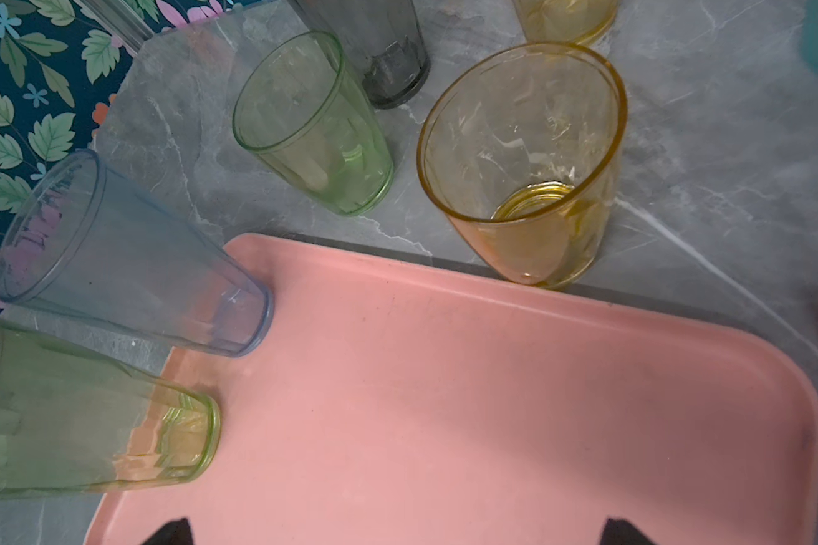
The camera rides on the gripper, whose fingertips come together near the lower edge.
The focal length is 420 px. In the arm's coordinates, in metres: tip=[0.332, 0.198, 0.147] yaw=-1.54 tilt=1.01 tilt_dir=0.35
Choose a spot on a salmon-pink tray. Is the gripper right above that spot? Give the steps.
Salmon-pink tray: pixel (454, 417)
Where the gripper would land: (513, 534)
Offset right in the picture ≈ -0.023 m
Offset up in the picture ≈ 0.054 m
Picture right, in the arm's axes = (cos(yaw), sin(yaw)) = (cos(-1.54), sin(-1.54)) = (0.031, -1.000)
Picture up, in the arm's axes = (-sin(yaw), cos(yaw)) = (1.000, 0.031)
Move = offset right × picture right + offset up × picture up = -0.023 × (0.031, -1.000) + 0.054 × (1.000, 0.031) = (0.053, 0.025) m
Goal = tip + move = (0.332, 0.198) + (0.053, 0.025) = (0.385, 0.223) m
Distance to move = √(0.053² + 0.025²) = 0.059 m
Lined up (within 0.02 m)? 0.059 ≥ 0.02, so no
